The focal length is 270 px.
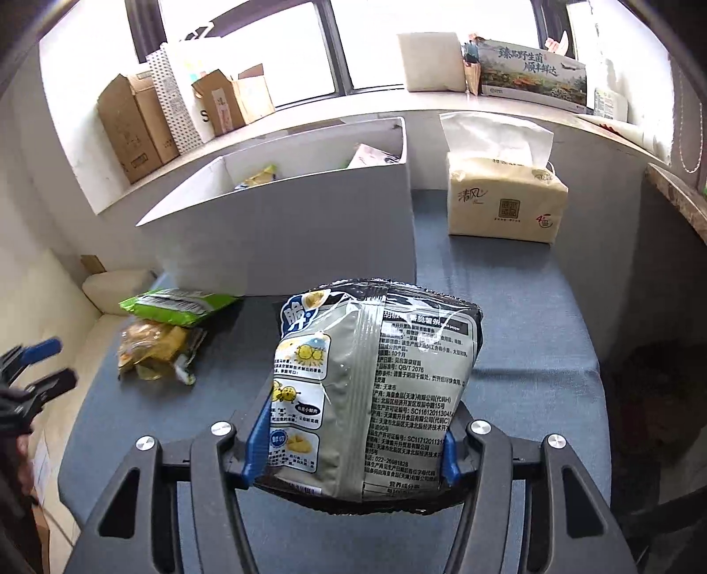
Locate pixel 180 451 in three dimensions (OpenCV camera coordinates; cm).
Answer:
(-5.4, 4.7, 6.6)

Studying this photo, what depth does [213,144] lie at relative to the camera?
1.607 feet

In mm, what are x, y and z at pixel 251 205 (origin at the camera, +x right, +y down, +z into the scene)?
(-77, -79, 195)

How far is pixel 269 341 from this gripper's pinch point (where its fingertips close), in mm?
130

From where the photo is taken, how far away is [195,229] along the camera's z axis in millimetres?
220

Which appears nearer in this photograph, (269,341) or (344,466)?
(344,466)

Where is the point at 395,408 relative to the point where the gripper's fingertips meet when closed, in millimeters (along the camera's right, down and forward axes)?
(15, -2, -44)

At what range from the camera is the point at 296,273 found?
247 mm

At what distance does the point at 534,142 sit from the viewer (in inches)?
7.73

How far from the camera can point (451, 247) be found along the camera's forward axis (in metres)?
0.272

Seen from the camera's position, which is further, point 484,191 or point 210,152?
point 210,152

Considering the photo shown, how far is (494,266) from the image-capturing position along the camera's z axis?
0.243m

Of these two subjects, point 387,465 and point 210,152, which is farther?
point 210,152

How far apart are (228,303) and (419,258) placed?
20.2 centimetres

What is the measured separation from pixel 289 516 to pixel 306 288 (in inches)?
7.81

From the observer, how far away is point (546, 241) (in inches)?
9.59

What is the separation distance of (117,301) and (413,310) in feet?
3.609

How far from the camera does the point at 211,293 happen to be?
0.279m

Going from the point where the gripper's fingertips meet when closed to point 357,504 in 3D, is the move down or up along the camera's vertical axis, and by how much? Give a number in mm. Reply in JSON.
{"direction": "down", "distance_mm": 32}

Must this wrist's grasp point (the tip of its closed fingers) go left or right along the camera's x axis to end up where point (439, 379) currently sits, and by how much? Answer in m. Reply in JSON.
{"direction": "right", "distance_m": 0.030}

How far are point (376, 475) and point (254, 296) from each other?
0.243 metres

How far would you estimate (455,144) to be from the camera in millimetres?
245

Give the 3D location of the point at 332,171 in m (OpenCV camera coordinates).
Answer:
(-0.011, -0.090, 0.168)

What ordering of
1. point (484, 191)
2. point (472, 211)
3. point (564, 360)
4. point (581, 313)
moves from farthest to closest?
point (472, 211) > point (484, 191) > point (581, 313) > point (564, 360)

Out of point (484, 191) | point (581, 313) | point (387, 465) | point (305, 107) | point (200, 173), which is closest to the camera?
point (387, 465)

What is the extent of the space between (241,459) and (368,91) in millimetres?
952

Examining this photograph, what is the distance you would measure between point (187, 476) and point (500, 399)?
18.3cm
